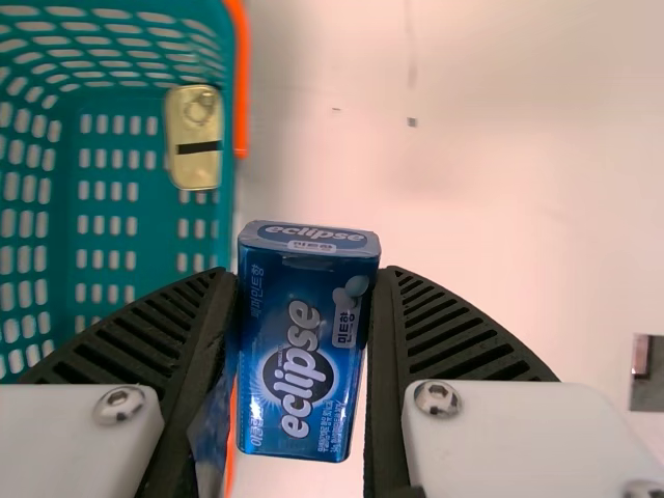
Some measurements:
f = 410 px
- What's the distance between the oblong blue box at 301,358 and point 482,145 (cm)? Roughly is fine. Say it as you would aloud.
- twenty-five centimetres
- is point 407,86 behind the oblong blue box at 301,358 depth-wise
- yes
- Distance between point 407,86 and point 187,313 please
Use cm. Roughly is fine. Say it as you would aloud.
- twenty-six centimetres
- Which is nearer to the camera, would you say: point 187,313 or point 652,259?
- point 187,313
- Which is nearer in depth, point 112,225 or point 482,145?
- point 482,145
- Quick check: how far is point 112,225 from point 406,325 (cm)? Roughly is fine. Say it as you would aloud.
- forty-three centimetres
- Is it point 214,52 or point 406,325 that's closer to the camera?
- point 406,325
